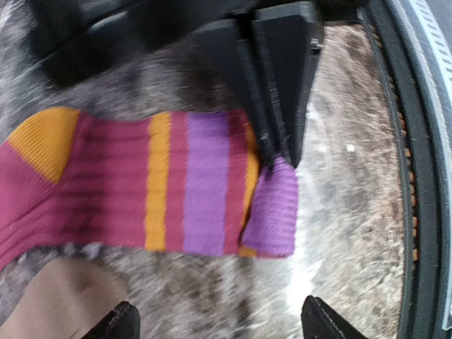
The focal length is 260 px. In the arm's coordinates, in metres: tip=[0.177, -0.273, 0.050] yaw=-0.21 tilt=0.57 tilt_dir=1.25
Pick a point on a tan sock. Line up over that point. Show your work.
Tan sock: at (71, 294)
Where the gripper would land: (216, 288)
Gap right in the image: about -0.077 m
Gap up in the image: about -0.002 m
Image right, in the arm's axes = (cos(yaw), sin(yaw)) = (cos(-0.21), sin(-0.21)) = (0.978, -0.208)
Image up, in the arm's axes = (-sin(yaw), cos(yaw)) = (0.208, 0.978)
Move = gap right * image right + gap up * image up = -0.077 * (0.978, -0.208) + (-0.002) * (0.208, 0.978) = (-0.076, 0.014) m
New position = tip + move = (0.177, -0.273) + (-0.076, 0.014) = (0.101, -0.259) m
Distance to move = sqrt((-0.076)^2 + 0.014^2) = 0.077 m
Lined up to begin with (within 0.02 m)? 0.077 >= 0.02, so no
